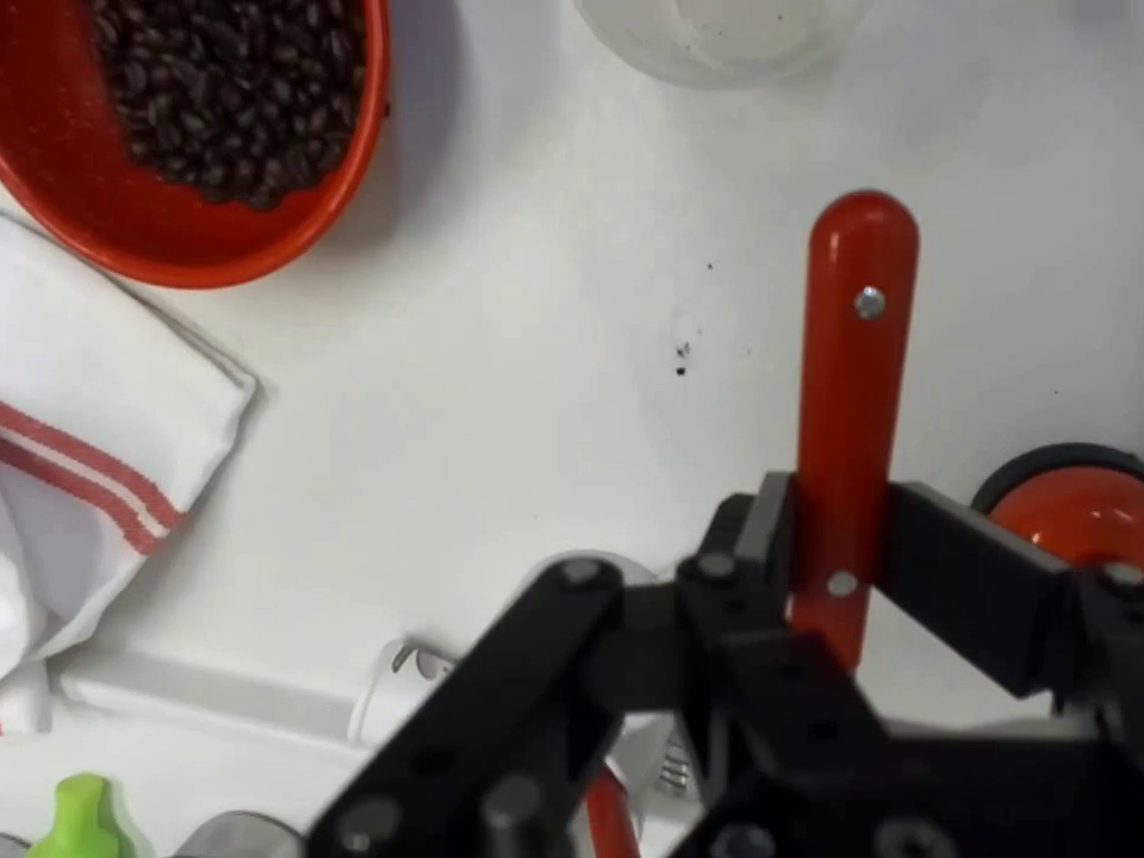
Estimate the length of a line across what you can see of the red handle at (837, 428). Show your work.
Actual span ≈ 1.6 cm
Edge pixels: (799, 424), (894, 435)
Span in pixels = √((894 − 799)² + (435 − 424)²) = 96 px
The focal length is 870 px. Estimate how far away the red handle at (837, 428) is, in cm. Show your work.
Distance from the camera = focal length × actual span / span in pixels = 870 × 1.6 / 96 = 14.5 cm
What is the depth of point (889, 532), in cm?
16.3
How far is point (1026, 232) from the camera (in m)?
0.286
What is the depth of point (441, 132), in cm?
31.3
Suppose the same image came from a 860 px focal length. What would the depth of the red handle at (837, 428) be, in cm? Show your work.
Distance from the camera = focal length × actual span / span in pixels = 860 × 1.6 / 96 = 14.3 cm
